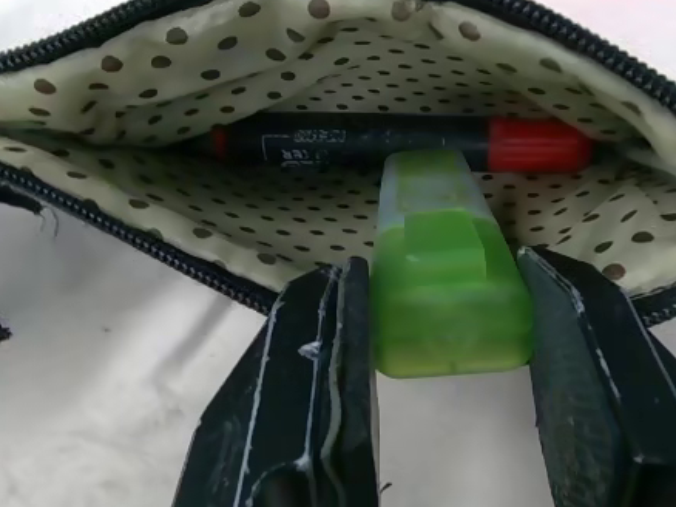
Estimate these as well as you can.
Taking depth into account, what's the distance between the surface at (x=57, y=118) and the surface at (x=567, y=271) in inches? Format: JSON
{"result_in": 3.8}
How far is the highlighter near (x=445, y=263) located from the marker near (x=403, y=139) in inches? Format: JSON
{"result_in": 2.3}
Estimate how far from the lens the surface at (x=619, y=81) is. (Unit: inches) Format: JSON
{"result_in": 3.4}
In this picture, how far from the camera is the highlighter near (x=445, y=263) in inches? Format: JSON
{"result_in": 3.7}
